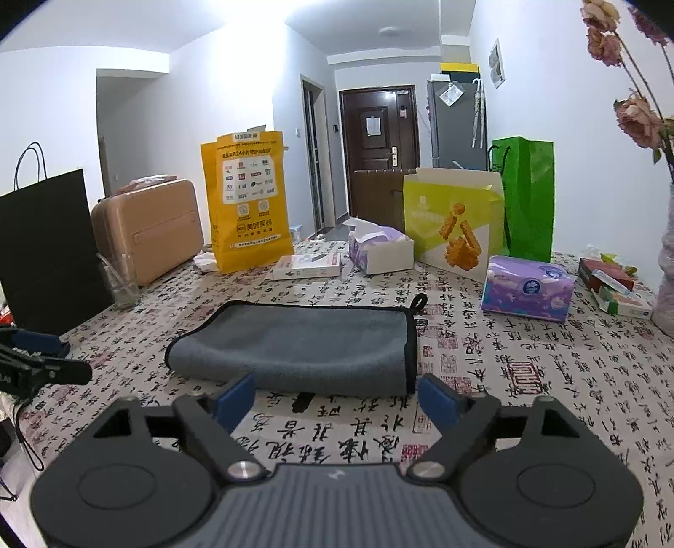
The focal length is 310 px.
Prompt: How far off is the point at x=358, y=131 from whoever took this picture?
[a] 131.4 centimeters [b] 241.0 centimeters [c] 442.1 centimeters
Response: c

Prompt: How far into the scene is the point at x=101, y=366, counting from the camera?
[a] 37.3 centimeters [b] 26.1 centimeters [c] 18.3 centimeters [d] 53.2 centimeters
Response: a

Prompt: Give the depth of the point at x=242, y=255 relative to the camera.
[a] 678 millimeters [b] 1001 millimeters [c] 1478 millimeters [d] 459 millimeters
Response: a

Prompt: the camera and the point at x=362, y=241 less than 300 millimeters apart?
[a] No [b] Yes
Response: a

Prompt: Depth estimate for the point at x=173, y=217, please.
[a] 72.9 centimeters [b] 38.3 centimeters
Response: a

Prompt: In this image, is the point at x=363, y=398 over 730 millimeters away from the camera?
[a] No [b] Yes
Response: a

